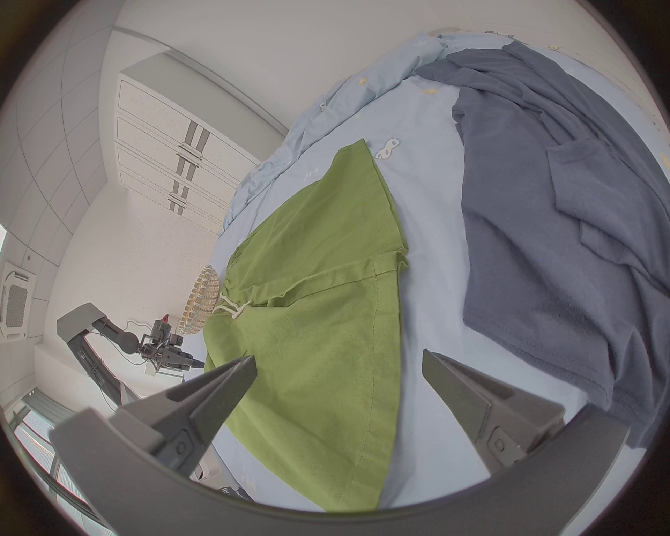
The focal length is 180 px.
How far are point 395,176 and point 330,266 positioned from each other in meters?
0.15

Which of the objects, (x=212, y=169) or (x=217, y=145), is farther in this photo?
(x=212, y=169)

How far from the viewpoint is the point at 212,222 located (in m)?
1.95

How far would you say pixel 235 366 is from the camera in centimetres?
7.5

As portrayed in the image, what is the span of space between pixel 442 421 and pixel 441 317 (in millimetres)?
74

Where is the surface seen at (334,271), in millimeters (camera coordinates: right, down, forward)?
(1, 3, 178)

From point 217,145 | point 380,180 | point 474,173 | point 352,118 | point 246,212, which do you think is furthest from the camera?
point 217,145

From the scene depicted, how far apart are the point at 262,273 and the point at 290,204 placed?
159 millimetres

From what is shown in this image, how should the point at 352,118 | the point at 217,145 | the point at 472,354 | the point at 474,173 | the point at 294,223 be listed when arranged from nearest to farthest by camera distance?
the point at 472,354
the point at 474,173
the point at 294,223
the point at 352,118
the point at 217,145

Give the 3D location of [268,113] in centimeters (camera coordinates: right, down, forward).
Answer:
(-58.6, -137.2, 124.5)

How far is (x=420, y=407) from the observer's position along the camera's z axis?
0.10m

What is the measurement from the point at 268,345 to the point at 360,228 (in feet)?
0.60

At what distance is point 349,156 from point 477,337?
32.6 centimetres

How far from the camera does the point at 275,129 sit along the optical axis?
1369 millimetres

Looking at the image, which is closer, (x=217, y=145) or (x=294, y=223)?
(x=294, y=223)

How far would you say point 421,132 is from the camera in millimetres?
215

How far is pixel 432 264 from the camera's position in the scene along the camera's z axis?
0.14m

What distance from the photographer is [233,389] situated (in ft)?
0.21

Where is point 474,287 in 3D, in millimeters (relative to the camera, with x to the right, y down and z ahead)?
(96, 13, 104)

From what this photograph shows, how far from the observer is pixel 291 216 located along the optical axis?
0.32 m

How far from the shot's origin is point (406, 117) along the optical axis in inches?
10.03

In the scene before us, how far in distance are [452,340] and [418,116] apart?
1.103ft

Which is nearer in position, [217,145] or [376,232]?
[376,232]
